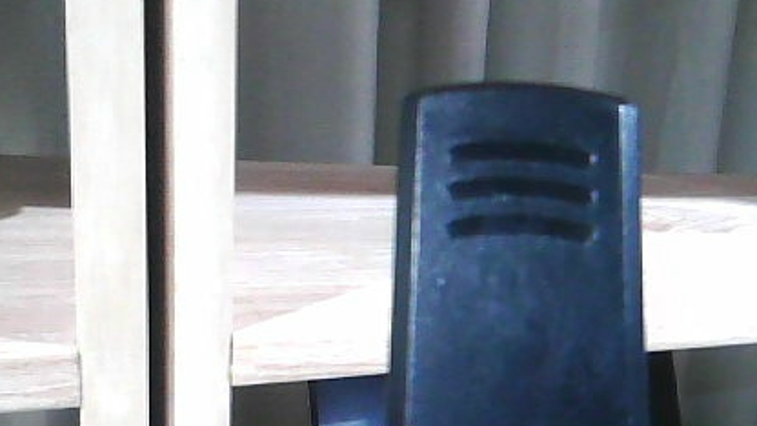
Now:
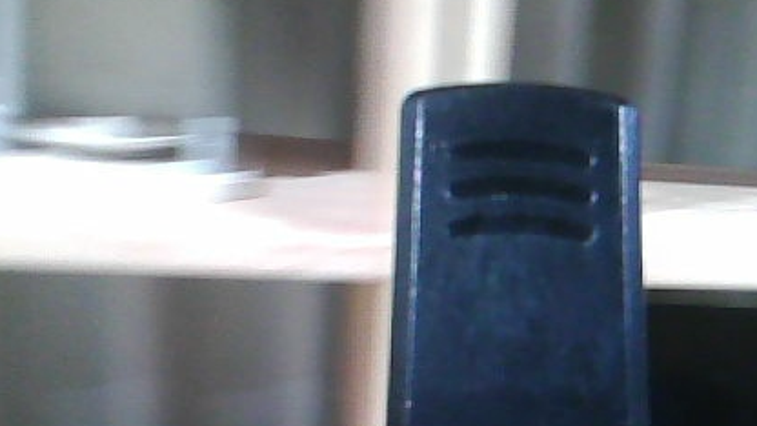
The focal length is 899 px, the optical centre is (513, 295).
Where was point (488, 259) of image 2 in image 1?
moved
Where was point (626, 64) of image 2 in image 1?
[428, 47]
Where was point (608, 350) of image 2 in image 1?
moved
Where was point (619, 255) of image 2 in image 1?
moved
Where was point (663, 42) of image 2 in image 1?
[470, 21]
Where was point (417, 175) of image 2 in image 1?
moved
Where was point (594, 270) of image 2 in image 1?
moved
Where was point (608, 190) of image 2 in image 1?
moved
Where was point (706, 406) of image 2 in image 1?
out of view
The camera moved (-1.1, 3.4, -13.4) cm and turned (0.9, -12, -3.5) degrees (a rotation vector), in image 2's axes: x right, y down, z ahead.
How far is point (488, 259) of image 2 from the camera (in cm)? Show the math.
In image 1: it moved, so can't triangulate
Depth ~ 11.2 cm
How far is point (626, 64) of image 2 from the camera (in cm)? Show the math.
In image 1: (428, 47)
Lens distortion: small
Corrected for the turn = (428, 47) rotated by (-0.9, 12, 3.5) degrees = (632, 62)
Shift in x = 632 - 626 = 6 px, too small to triangulate
Depth ~ 80.7 cm
